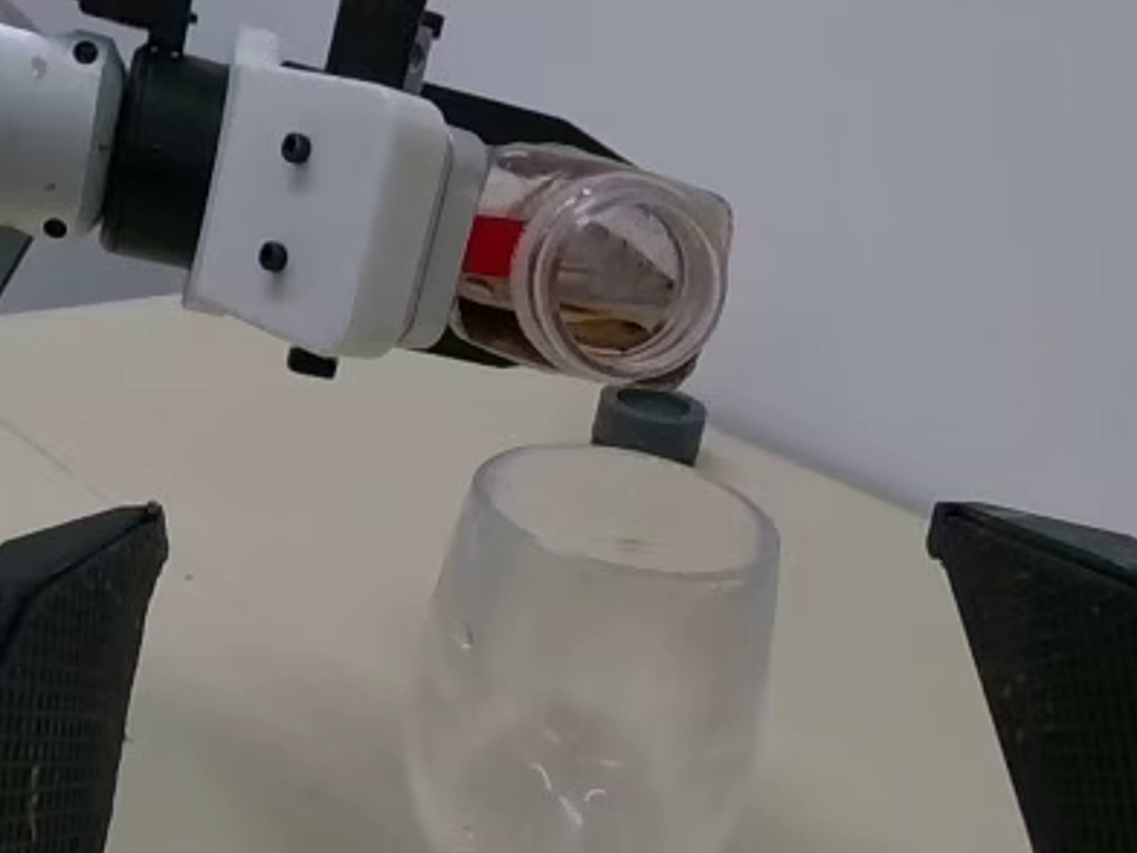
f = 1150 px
Let's figure out how wide the bottle is. Report lengths in cm. Answer in JSON.
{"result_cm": 4.9}
Quick one: depth of the bottle? Report lengths in cm. Answer in JSON.
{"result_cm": 21.6}
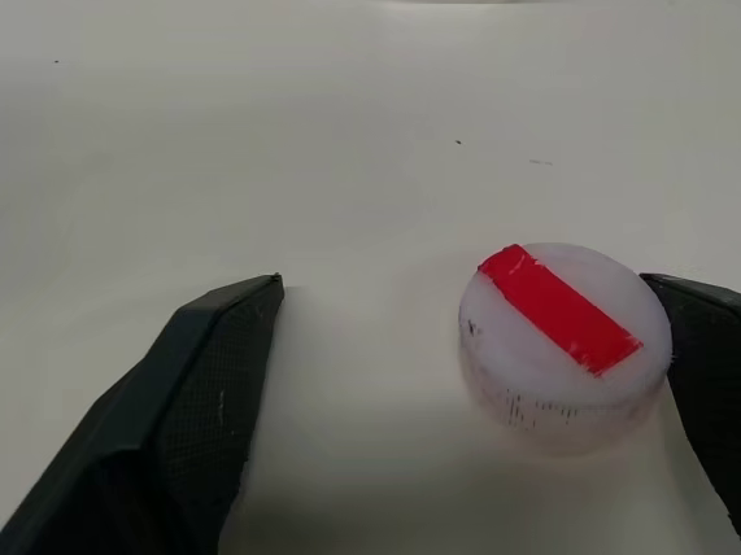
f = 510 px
Let's figure out how wide the red-marked white cap is. Report lengths in cm. Answer in JSON.
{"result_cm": 3.3}
Quick one: depth of the red-marked white cap? Report lengths in cm. Answer in JSON.
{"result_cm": 8.4}
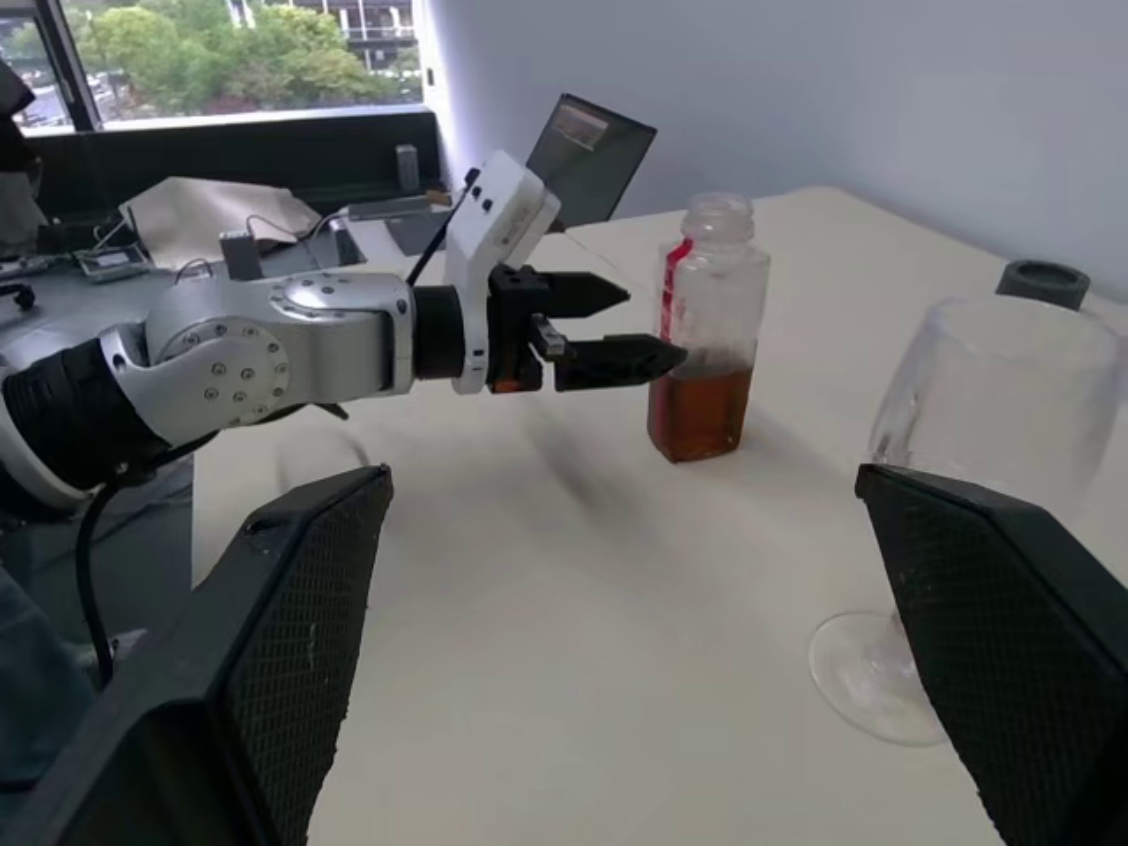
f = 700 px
Let's figure out how wide the drink at [695, 422] is. Report lengths in cm. Answer in JSON.
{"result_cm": 5.6}
Quick one: depth of the drink at [695, 422]? Report lengths in cm. Answer in JSON.
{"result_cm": 41.0}
